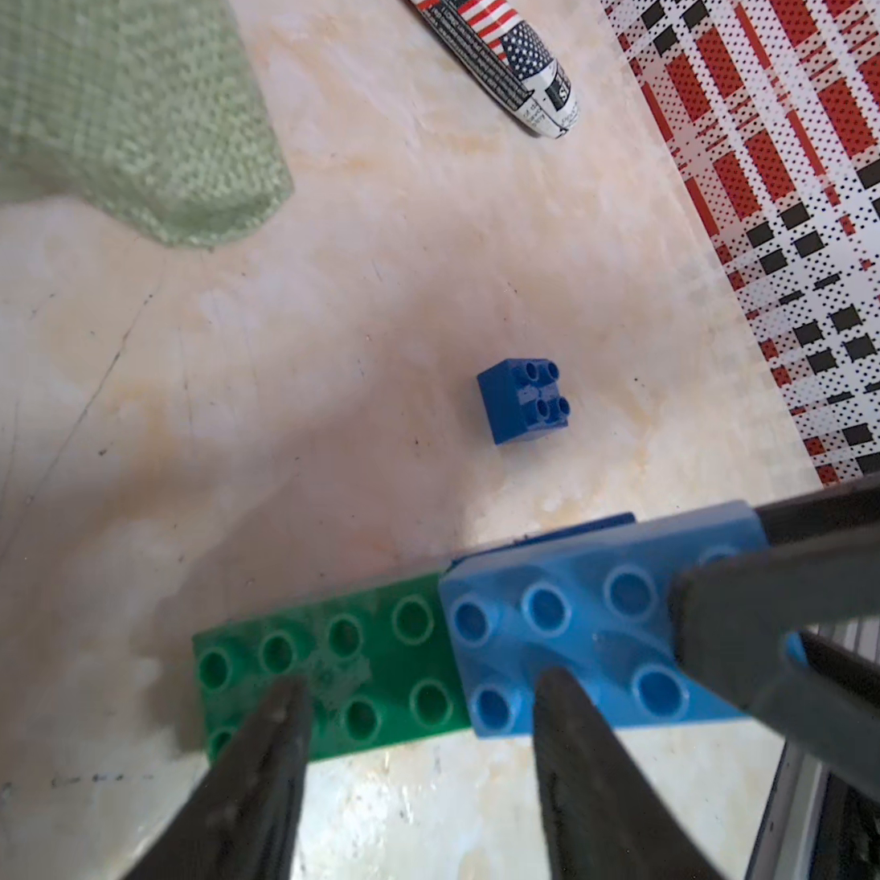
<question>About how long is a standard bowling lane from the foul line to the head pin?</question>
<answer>It is about 18 metres, or 60 feet, long.</answer>
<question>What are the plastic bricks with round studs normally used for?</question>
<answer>They are toy building bricks, normally pressed together to build things.</answer>
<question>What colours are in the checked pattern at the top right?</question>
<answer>Red, black and white</answer>
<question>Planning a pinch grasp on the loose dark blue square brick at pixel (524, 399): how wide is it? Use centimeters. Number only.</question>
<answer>3.6</answer>
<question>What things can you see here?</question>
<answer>I can see a green brick, blue bricks, a light green cloth, part of a tube with a flag design, a checked patterned cloth or sheet, and parts of a dark gripper.</answer>
